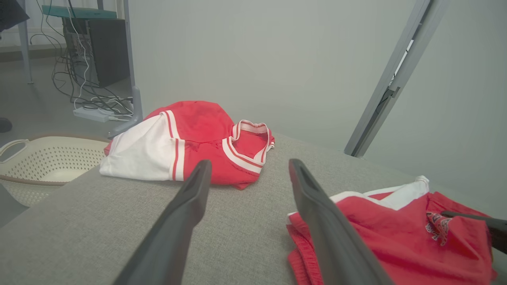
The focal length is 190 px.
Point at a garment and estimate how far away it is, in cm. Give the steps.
Position in the image: (187, 133)
Edges: (118, 135), (269, 149)
Span in pixels = √((269 − 118)² + (149 − 135)²) = 152 px
Actual span ≈ 23.5 cm
Distance from the camera = focal length × actual span ÷ span in pixels = 190 × 23.5 ÷ 152 = 29.4 cm
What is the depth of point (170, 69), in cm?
77.4
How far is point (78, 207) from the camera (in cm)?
21.1
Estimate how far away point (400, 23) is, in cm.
49.1
